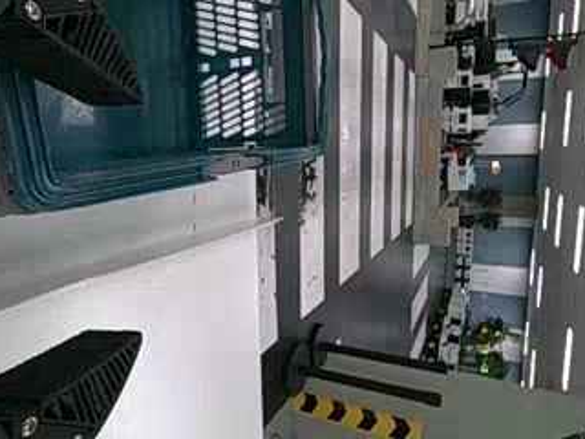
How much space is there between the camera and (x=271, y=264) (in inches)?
87.36

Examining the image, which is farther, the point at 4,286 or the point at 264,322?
the point at 264,322

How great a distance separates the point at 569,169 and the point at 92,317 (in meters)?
10.238

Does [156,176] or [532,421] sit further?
[532,421]

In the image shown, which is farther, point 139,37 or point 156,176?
point 139,37

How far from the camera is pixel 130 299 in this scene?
0.387 metres

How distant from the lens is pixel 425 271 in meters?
8.134

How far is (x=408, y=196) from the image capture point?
592.3 centimetres

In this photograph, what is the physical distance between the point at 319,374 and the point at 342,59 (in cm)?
228.7

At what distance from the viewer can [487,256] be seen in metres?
13.332

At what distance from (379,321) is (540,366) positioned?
24.422ft

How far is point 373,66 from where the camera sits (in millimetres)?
3822

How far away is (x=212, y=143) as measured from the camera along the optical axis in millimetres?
434

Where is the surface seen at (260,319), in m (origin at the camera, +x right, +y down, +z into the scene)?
(-0.173, 0.538, 2.140)

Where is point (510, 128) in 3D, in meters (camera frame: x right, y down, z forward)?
(6.980, -2.899, 12.617)

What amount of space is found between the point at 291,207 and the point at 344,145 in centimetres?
104.9

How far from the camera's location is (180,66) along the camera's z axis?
427mm

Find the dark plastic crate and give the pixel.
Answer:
[130,172]
